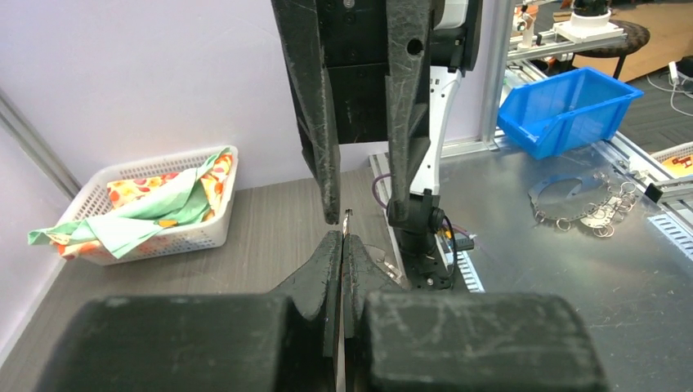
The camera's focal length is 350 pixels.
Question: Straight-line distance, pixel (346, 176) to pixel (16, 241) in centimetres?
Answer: 69.5

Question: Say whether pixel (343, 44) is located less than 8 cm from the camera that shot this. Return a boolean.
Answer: false

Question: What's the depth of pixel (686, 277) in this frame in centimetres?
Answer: 54.6

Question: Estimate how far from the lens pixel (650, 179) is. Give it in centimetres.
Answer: 69.9

